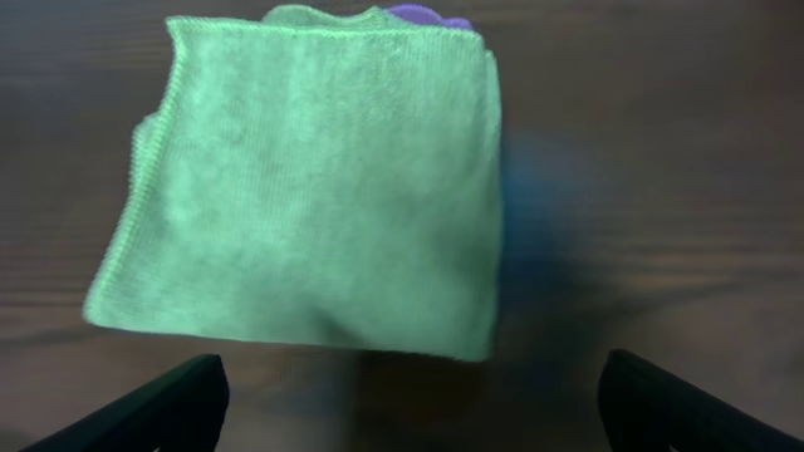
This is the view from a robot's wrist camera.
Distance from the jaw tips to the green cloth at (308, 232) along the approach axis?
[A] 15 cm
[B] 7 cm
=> B
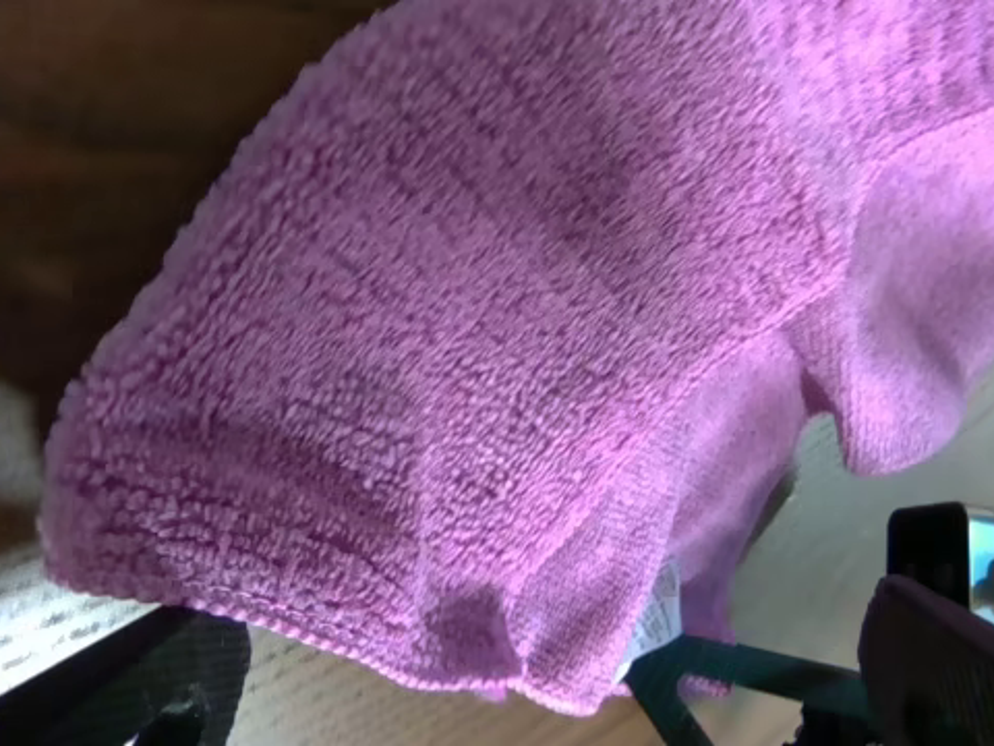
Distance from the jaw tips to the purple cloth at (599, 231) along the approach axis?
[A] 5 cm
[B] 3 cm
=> A
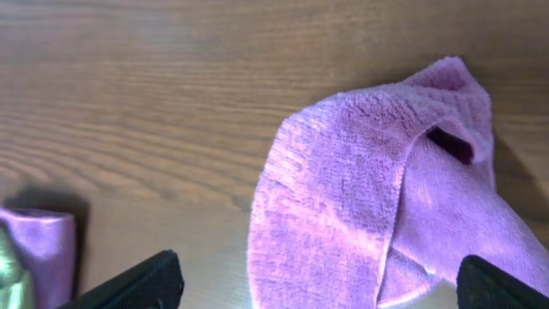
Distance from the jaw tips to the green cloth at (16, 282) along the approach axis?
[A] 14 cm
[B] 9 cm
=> A
